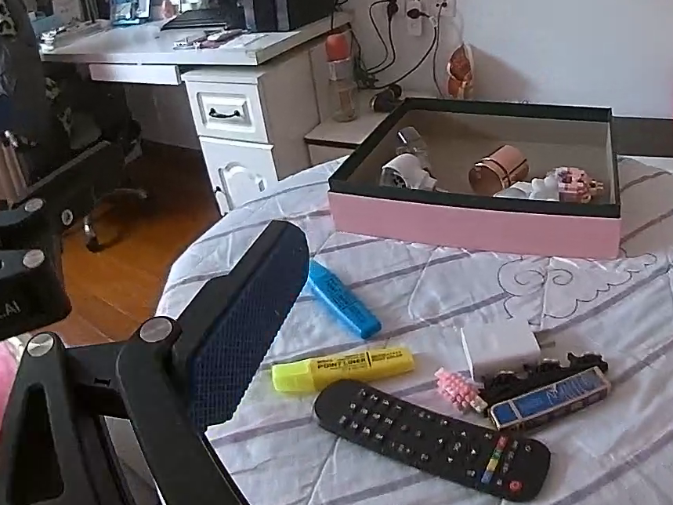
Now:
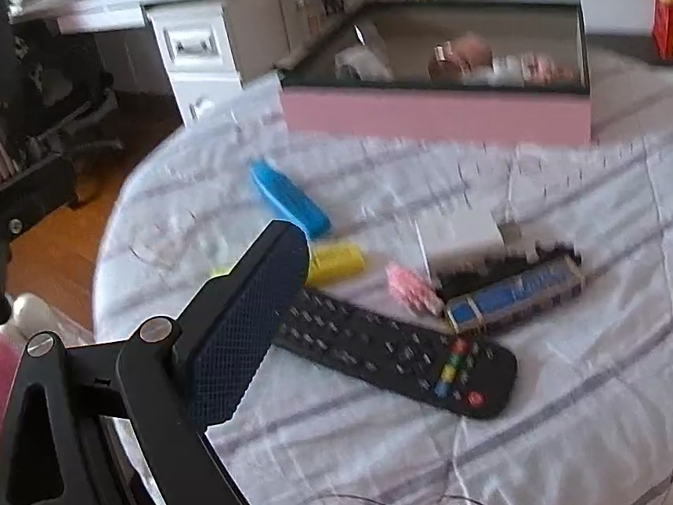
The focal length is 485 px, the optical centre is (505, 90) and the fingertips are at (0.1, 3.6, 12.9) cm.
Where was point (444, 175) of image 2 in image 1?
[485, 284]
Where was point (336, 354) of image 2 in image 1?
[391, 445]
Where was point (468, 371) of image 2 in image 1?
[509, 462]
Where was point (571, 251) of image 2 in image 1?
[599, 359]
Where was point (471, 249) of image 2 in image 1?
[511, 356]
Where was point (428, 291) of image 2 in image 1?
[474, 393]
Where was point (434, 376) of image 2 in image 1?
[479, 466]
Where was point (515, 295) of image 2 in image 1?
[550, 398]
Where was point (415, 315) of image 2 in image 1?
[461, 413]
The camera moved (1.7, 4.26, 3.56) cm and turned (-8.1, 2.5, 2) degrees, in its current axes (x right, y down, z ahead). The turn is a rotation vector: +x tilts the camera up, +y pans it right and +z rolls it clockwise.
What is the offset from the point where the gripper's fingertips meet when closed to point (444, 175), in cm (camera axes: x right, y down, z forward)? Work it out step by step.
Same point in image 1: (485, 284)
Lens distortion: too large to triangulate
Depth ~ 37.5 cm
Right of the camera ~ -4.8 cm
Down from the camera ~ 6.7 cm
Offset = (right, down, depth) - fingertips = (-4.8, 6.7, 37.5) - (0.1, 3.6, 12.9) = (-4.9, 3.1, 24.6) cm
Between the fingers? no
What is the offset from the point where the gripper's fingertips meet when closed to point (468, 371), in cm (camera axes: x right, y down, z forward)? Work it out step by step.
Same point in image 1: (509, 462)
Lens distortion: too large to triangulate
Depth ~ 20.8 cm
Right of the camera ~ -1.8 cm
Down from the camera ~ 13.7 cm
Offset = (right, down, depth) - fingertips = (-1.8, 13.7, 20.8) - (0.1, 3.6, 12.9) = (-1.9, 10.1, 7.9) cm
Between the fingers? no
